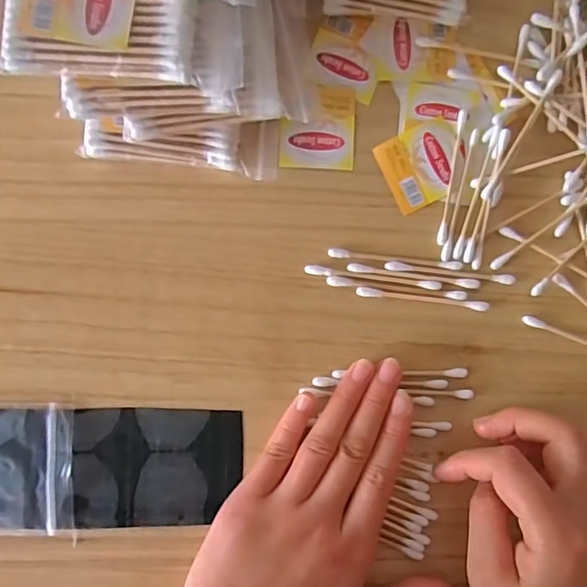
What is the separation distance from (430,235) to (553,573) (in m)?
0.174

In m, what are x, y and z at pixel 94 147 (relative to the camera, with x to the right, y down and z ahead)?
(-0.094, -0.069, 0.292)

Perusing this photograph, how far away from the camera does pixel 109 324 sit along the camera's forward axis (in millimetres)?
297

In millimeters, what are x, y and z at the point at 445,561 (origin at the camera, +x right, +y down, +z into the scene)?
(82, 146, 282)

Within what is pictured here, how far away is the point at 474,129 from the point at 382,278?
9.4 centimetres

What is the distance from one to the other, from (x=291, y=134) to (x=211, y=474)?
0.183m

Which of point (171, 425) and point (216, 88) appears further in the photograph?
point (171, 425)

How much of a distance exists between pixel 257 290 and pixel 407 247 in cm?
8.3

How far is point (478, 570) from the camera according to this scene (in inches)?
9.44

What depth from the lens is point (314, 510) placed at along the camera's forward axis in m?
0.264

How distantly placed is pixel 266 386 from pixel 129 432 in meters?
0.074

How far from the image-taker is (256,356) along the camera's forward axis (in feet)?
0.965

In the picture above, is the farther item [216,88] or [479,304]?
[479,304]

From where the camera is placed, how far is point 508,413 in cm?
26.6

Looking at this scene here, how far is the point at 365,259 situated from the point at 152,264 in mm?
111

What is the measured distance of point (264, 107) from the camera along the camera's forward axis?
10.63 inches

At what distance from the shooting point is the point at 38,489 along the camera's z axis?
11.34 inches

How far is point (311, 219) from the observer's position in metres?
0.298

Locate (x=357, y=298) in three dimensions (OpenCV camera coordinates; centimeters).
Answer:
(3.5, 0.3, 29.2)

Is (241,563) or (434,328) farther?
(434,328)

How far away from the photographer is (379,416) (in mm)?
274
